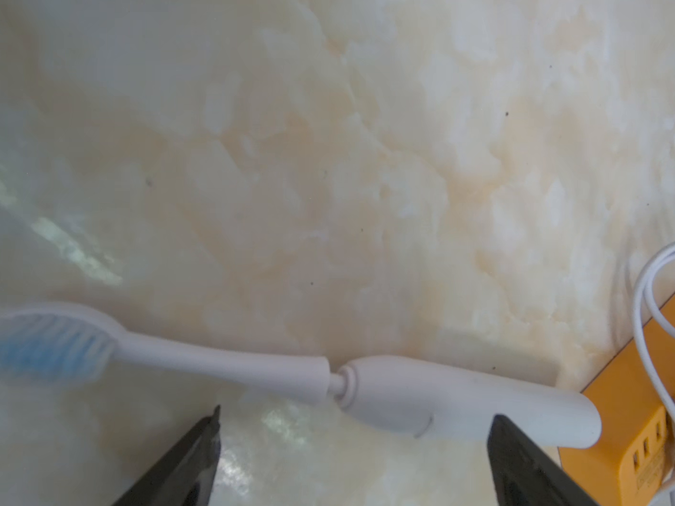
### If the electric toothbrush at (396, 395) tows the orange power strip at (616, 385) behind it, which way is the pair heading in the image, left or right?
left

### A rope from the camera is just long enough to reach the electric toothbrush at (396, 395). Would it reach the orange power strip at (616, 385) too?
no

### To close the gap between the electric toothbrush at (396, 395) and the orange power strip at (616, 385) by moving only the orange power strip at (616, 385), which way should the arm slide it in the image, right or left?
left

